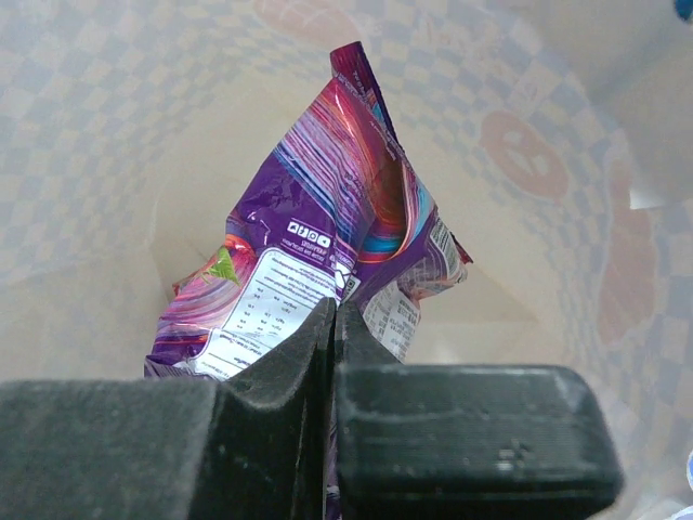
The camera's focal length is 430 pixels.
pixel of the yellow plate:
No yellow plate in view.
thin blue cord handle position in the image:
Not in frame.
how much farther pixel column 463, row 319 is than pixel column 364, row 119:
20.4 cm.
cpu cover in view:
No.
